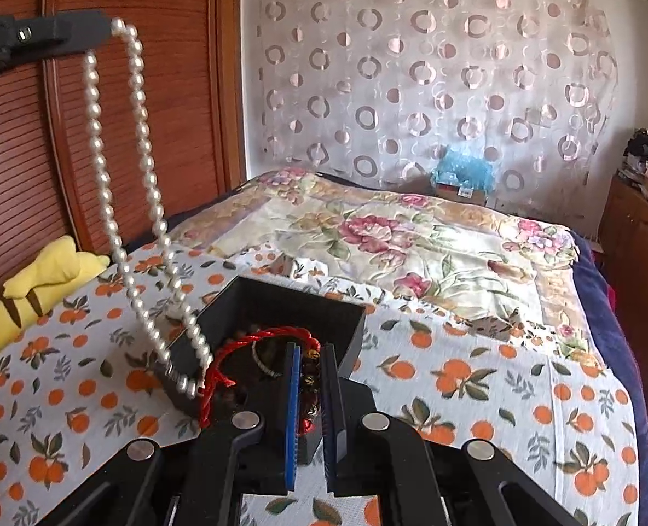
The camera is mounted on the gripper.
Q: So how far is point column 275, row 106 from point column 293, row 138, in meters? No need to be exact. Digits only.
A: 0.3
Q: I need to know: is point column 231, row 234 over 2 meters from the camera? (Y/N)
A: N.
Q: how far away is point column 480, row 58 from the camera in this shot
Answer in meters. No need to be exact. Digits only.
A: 1.5
